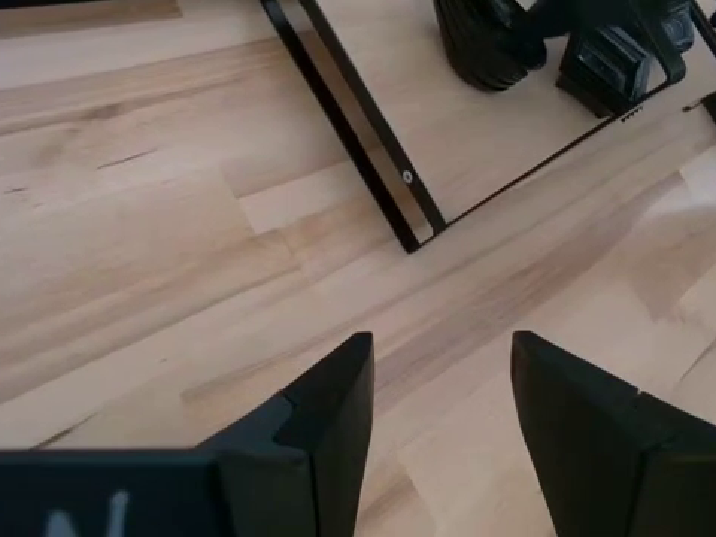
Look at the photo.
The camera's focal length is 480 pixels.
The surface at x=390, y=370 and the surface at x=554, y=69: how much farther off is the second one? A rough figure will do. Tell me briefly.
I'd say 6 cm.
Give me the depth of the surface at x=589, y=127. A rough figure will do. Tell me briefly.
About 33 cm from the camera.
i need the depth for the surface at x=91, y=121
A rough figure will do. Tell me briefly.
26 cm from the camera.
